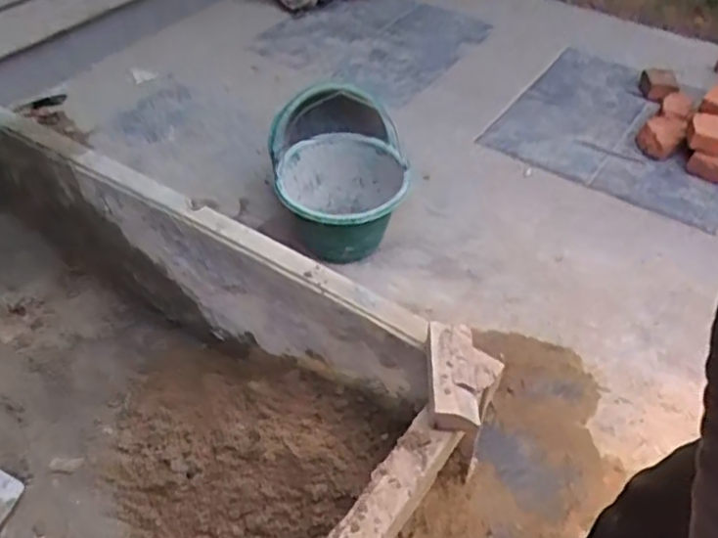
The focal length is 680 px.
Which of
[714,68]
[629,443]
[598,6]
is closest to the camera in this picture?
[629,443]

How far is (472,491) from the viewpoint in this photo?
3.333 feet

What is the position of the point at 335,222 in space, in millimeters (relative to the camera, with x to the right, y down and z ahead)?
(-45, -88, 1282)

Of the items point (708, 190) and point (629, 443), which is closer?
point (629, 443)

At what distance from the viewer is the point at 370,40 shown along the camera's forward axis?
1.879 metres

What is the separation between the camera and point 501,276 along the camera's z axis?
136.0 centimetres

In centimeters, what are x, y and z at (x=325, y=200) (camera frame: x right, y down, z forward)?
(-7.2, -14.6, 143.7)

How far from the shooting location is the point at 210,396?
1.087 meters

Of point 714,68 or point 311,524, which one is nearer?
point 311,524

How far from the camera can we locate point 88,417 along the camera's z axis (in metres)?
1.123

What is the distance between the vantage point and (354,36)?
1.867 meters

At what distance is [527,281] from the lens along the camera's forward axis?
53.21 inches

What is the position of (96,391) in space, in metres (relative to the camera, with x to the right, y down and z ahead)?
(-0.446, 0.208, 1.148)

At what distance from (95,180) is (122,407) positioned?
0.385 m

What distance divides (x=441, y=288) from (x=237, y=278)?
467mm

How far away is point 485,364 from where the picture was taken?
83.3 centimetres

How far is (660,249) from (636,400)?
1.216ft

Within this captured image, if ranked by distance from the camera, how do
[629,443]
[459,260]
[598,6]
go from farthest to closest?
[598,6], [459,260], [629,443]

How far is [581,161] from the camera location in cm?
158.5

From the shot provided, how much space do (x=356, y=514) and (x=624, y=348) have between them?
0.720 meters

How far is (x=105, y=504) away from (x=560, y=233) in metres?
1.010

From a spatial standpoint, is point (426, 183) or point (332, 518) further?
point (426, 183)

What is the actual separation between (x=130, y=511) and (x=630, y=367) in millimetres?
864
